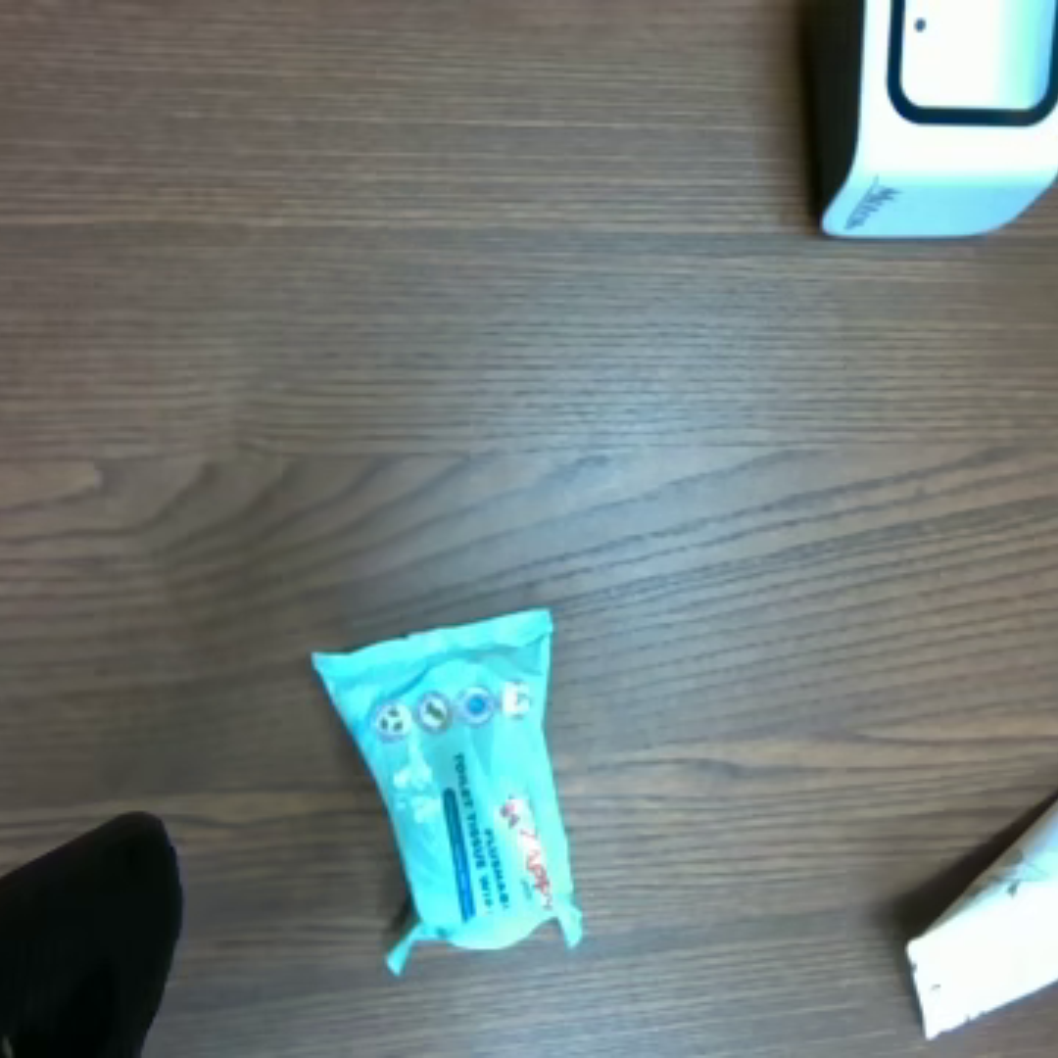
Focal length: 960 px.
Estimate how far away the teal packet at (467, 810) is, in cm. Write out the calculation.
Real span: about 11.7 cm
Opposite edges: (431, 634), (495, 947)
Span in the image = sqrt((495 - 431)^2 + (947 - 634)^2) = 319 px
Depth = focal length * real span / span in the image = 960 * 11.7 / 319 = 35.2 cm
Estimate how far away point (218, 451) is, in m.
0.356
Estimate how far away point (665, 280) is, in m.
0.395
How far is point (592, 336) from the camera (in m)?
0.388
